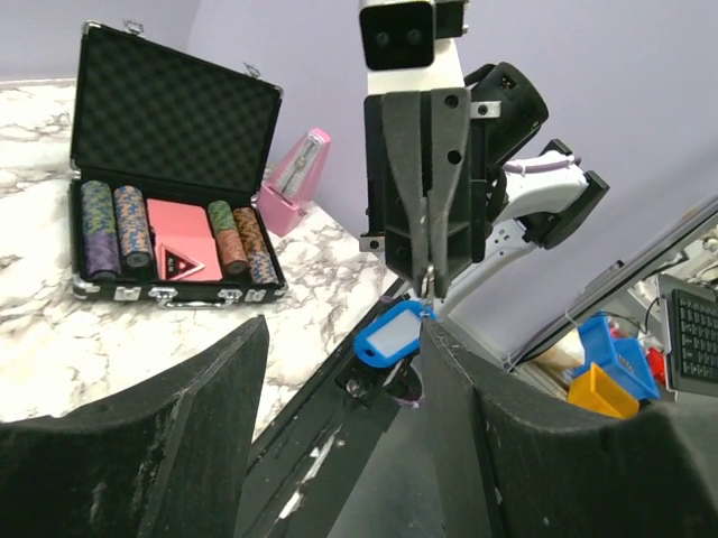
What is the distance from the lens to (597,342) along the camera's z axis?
3.586ft

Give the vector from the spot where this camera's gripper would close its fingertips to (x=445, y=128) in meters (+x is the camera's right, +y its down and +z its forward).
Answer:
(0.052, -0.098, 0.089)

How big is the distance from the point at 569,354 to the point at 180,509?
1.100 meters

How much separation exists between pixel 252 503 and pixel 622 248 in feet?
2.453

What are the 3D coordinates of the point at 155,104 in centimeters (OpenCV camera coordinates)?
(-31.8, -26.1, 67.0)

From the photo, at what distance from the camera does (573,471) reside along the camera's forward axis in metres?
0.049

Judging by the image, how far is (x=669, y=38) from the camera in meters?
0.662

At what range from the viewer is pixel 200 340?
2.022 feet

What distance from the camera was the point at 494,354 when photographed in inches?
38.58

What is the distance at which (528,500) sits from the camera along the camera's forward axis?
59 mm

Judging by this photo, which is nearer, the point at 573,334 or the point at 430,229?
the point at 430,229

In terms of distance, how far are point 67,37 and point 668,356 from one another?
1.131 metres

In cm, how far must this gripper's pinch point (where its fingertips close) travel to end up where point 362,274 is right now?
77.3

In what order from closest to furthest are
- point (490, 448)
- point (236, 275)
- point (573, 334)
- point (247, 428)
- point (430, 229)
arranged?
point (490, 448), point (247, 428), point (430, 229), point (236, 275), point (573, 334)

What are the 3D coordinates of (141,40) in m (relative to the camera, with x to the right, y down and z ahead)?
(-0.314, -0.333, 0.619)

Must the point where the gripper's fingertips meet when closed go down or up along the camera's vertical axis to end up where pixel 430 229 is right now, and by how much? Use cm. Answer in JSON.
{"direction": "up", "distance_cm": 4.0}

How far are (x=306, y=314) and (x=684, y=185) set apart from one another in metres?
0.673

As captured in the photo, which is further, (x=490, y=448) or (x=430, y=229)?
(x=430, y=229)

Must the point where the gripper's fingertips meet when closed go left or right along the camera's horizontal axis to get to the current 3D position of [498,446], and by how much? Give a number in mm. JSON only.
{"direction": "right", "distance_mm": 27}

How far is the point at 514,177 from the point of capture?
45.4 cm

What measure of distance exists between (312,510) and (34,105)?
789mm

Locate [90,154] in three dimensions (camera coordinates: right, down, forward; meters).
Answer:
(-0.405, -0.179, 0.648)

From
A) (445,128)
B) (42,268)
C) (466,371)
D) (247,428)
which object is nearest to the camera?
(466,371)

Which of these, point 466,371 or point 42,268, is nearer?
point 466,371

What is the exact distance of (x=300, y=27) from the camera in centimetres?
89.8

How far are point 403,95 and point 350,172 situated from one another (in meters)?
0.743

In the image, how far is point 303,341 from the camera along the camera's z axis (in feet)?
2.349
